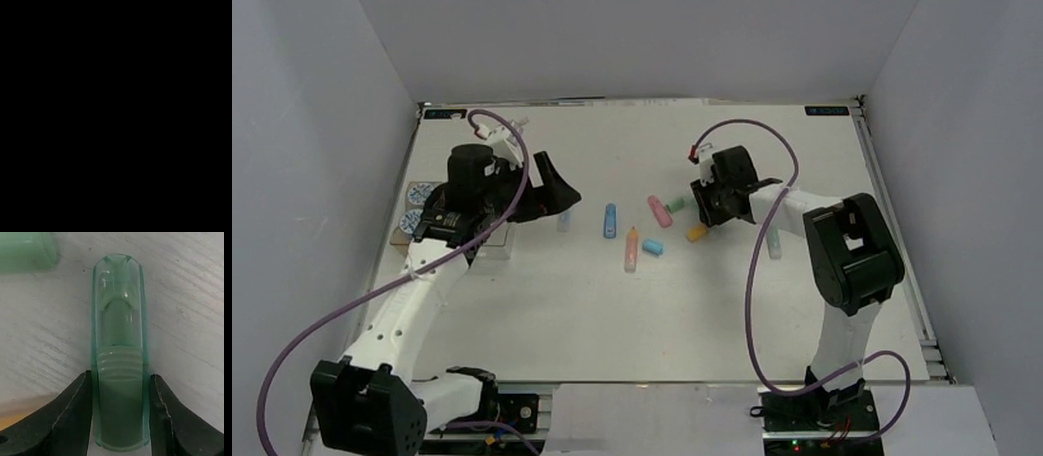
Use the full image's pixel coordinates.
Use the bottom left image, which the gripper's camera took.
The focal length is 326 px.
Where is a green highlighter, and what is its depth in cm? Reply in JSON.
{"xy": [117, 325], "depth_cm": 13.2}
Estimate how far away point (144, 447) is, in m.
0.158
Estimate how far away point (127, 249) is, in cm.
13.7
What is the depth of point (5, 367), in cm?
14.8
